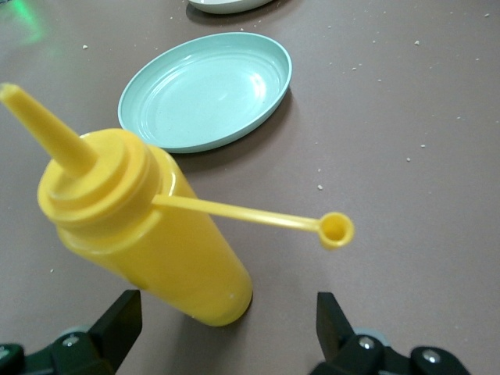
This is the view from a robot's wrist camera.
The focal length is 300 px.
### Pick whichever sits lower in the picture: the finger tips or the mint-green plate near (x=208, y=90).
The finger tips are lower in the picture.

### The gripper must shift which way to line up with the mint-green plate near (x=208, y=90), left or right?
Pretty sure it's left.

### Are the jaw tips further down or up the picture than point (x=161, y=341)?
The jaw tips are further up in the picture.

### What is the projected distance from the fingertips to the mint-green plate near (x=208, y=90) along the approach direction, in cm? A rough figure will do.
That'd be 21 cm.

